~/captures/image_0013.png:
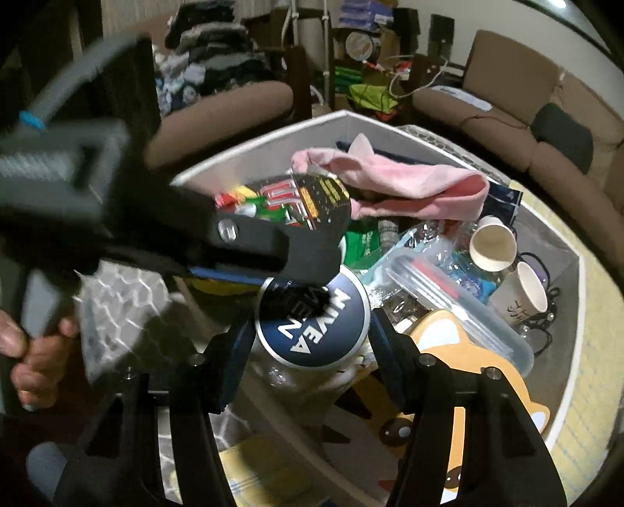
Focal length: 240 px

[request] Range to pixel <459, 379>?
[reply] 7 centimetres.
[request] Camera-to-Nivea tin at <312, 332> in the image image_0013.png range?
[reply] 11 centimetres.
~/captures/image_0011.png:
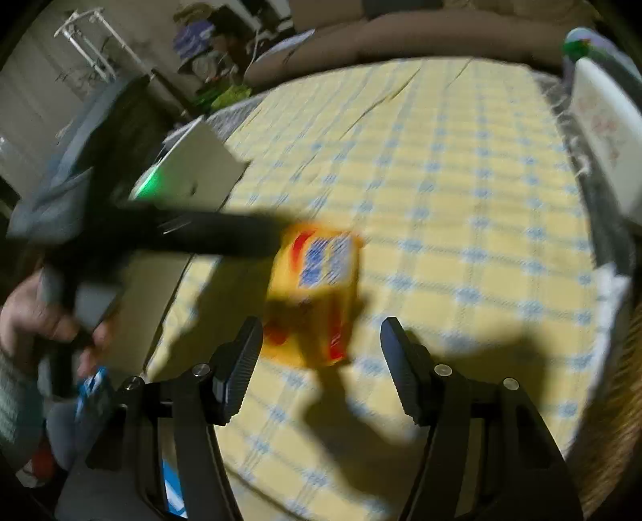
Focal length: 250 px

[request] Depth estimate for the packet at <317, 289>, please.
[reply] 16 centimetres.
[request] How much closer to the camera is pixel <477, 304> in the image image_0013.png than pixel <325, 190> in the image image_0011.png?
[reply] 9 centimetres.
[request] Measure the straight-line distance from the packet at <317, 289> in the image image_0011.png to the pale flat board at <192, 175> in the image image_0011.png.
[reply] 21 centimetres.
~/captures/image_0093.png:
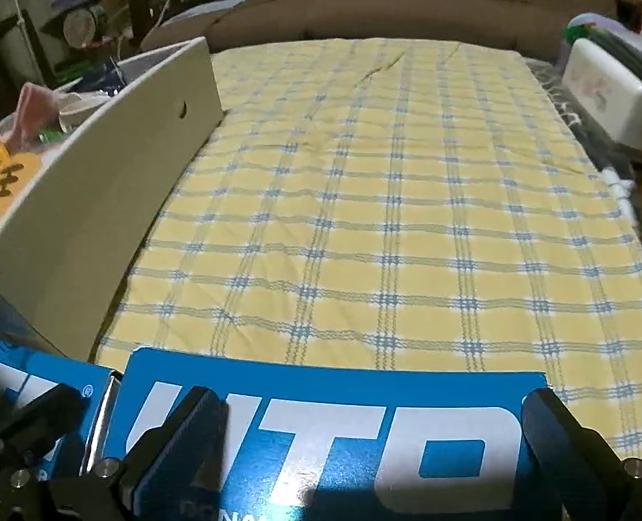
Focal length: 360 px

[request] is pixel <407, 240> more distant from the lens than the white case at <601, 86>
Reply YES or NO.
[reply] NO.
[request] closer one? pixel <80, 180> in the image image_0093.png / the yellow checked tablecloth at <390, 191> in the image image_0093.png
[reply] Pixel <80, 180> in the image image_0093.png.
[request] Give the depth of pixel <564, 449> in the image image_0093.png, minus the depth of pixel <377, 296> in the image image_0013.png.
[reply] -10 centimetres.
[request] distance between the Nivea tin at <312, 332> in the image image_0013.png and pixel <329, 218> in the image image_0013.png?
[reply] 11 centimetres.
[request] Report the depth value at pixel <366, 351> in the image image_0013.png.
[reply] 15 centimetres.
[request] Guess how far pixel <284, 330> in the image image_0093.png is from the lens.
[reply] 20 centimetres.
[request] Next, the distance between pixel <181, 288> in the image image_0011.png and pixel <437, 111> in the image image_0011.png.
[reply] 36 centimetres.
